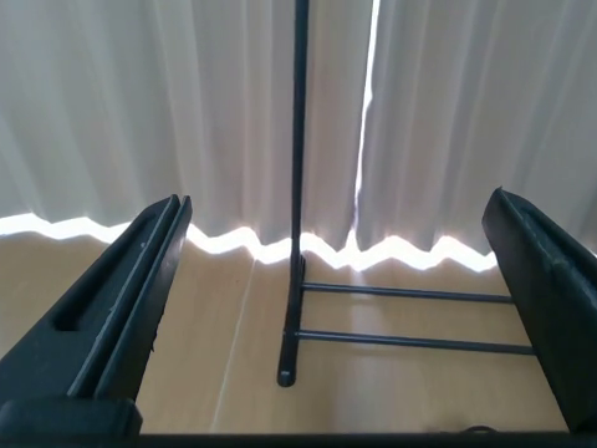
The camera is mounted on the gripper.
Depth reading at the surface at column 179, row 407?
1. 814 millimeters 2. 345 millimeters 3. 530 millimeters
1
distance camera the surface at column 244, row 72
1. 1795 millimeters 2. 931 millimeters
2
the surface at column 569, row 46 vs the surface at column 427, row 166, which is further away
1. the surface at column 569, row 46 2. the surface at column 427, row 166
2
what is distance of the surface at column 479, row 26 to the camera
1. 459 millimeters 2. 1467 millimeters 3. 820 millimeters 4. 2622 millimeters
3
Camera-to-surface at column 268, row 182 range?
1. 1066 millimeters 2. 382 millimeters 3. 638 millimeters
1
